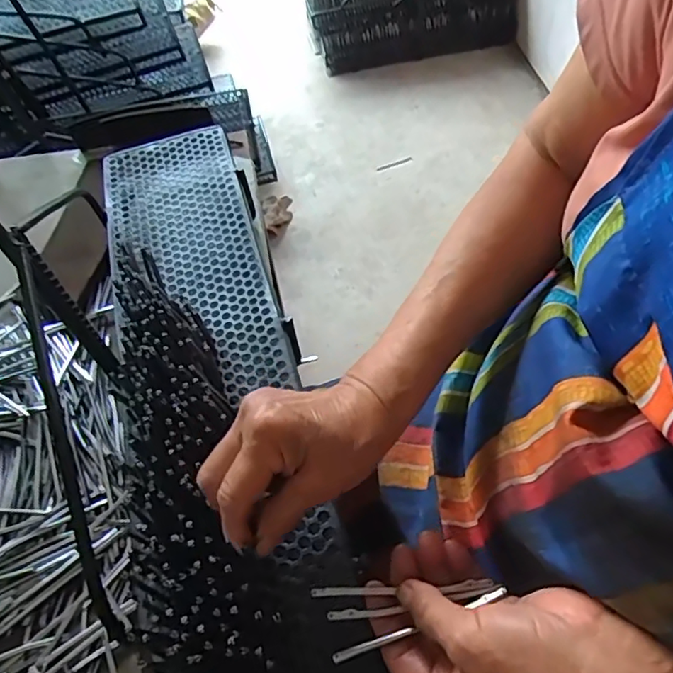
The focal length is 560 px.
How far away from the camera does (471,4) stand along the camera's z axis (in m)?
1.692

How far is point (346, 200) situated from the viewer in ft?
4.849

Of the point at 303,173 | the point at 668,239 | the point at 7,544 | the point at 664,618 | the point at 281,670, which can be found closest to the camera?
the point at 668,239

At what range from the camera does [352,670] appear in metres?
0.321

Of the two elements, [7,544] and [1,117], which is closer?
[7,544]

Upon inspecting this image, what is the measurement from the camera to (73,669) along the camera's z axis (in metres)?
0.417

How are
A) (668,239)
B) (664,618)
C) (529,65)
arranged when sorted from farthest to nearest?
(529,65) → (664,618) → (668,239)

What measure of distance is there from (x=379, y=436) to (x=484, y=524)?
0.390 ft

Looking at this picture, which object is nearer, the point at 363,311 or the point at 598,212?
the point at 598,212

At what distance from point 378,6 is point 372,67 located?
7.11 inches

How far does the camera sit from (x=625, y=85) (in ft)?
0.895

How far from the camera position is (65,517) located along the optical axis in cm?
47.7

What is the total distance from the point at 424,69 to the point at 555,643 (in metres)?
1.814

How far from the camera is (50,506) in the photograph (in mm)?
478

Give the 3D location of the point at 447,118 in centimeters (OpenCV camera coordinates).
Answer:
(31.8, -62.4, 161.5)

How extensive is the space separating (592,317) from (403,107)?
5.129 feet

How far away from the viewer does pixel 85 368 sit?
564 mm

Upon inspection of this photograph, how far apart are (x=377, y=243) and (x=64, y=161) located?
0.766 m

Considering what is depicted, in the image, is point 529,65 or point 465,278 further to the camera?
point 529,65

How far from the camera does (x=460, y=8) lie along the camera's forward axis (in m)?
1.691

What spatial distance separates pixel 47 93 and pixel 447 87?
1.144 meters

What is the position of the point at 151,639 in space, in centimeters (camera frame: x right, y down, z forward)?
(-10.4, 17.1, 31.9)

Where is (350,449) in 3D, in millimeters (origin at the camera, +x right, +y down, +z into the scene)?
(8, 64, 319)
